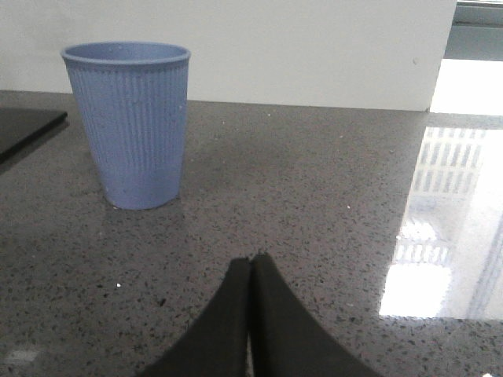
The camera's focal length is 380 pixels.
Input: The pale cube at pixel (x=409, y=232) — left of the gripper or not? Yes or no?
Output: Pale cube not found
Input: Compute the distance along the gripper's forward axis from the finger tips to the light blue ribbed cup. Round it.
Output: Approximately 14 centimetres
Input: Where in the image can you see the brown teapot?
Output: Not visible
